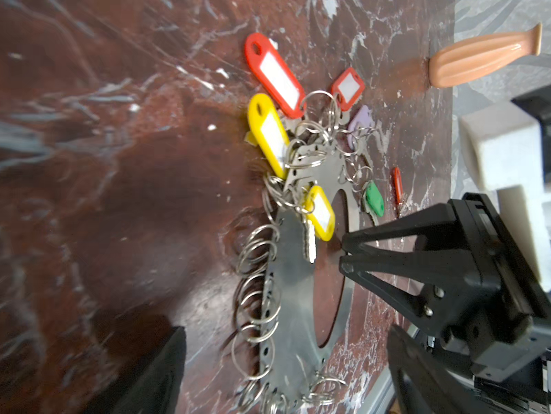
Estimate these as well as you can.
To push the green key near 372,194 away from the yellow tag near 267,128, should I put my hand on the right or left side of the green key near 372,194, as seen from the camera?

left

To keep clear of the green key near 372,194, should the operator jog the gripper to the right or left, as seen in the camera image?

left

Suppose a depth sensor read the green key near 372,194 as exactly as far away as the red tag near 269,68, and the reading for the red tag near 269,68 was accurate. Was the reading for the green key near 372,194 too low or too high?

too low

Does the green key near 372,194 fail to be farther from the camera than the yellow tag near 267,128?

no

